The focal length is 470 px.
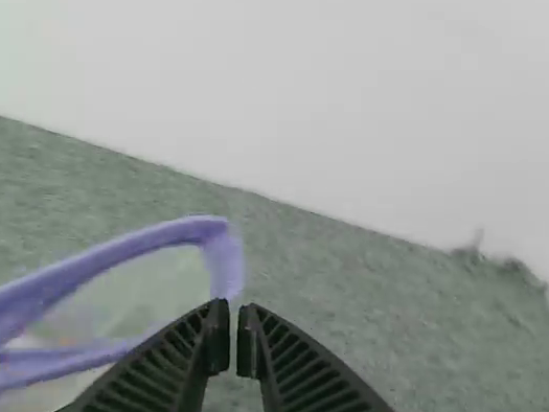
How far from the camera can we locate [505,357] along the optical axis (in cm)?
47.0

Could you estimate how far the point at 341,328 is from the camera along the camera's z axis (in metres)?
0.420

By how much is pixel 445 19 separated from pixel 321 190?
0.198 meters

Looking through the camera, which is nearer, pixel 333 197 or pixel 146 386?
pixel 146 386

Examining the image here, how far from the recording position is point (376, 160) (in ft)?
1.622

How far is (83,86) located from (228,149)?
0.149 metres

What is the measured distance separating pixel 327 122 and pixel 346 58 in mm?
65

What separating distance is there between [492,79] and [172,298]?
34.8cm

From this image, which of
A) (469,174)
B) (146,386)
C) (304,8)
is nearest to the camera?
(146,386)

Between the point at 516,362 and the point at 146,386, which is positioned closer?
the point at 146,386

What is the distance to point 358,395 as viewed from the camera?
98 mm

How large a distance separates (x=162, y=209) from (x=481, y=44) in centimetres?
32.2

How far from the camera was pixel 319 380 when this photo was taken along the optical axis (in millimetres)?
103

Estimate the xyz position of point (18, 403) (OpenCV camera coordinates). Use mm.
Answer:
(-135, 104, 243)

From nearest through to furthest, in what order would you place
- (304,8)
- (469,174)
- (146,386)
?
(146,386)
(304,8)
(469,174)

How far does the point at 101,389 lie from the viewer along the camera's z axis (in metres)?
0.092

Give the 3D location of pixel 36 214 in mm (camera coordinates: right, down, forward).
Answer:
(-199, 7, 390)

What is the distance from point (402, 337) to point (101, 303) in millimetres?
266

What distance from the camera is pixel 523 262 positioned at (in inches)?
23.20

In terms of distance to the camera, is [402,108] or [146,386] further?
[402,108]

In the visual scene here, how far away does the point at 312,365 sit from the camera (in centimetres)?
10.7

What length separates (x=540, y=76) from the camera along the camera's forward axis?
446 mm

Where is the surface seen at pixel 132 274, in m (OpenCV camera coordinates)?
(-0.118, 0.057, 0.387)
